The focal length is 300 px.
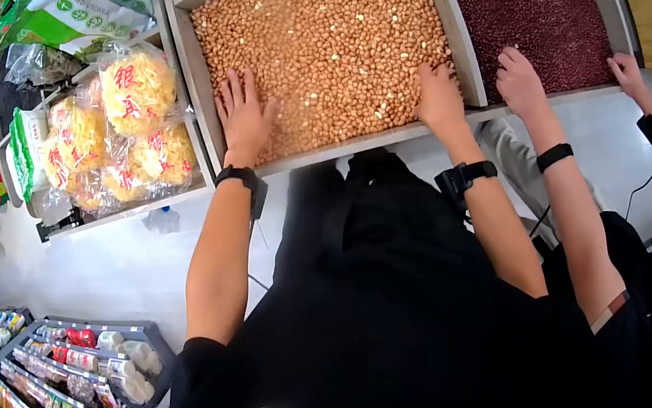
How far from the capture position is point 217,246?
0.33 m

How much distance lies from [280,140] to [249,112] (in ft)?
0.29

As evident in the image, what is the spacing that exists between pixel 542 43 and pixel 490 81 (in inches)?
7.43

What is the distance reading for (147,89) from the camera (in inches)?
15.29

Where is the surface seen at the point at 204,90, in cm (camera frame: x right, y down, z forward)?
(-22.8, -21.5, 50.6)

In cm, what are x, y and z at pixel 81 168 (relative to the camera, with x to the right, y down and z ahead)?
(-49.1, -6.7, 45.1)

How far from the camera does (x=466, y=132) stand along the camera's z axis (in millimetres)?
403

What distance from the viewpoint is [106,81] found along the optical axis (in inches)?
14.22

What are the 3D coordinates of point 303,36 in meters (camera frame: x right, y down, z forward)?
(-0.037, -0.320, 0.507)

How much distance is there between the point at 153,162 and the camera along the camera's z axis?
518 mm

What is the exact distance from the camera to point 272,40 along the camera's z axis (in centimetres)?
51.3

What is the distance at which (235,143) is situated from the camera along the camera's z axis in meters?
0.48

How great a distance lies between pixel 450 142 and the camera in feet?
1.29

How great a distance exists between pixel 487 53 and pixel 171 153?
66.7 cm

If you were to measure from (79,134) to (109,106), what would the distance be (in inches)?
4.95

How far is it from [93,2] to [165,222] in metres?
0.79

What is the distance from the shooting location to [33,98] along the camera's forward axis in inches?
24.02
